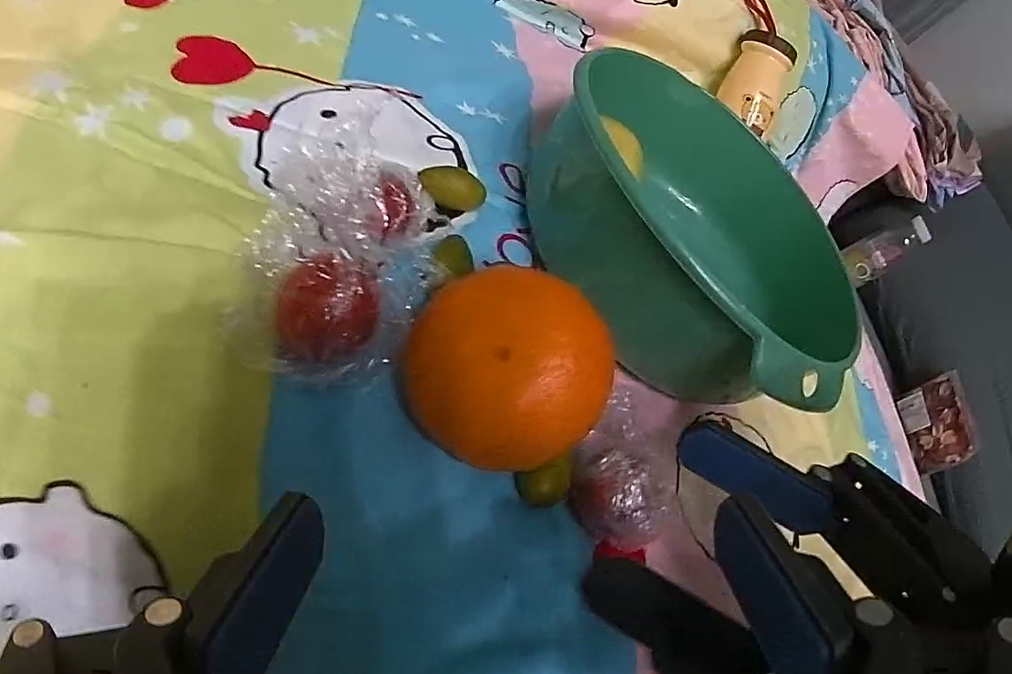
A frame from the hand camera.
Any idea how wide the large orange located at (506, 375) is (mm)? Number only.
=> 61
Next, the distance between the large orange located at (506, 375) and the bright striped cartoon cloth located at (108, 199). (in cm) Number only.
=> 14.6
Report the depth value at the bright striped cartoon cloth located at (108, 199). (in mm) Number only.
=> 136
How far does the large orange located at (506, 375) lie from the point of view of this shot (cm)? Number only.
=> 14.8
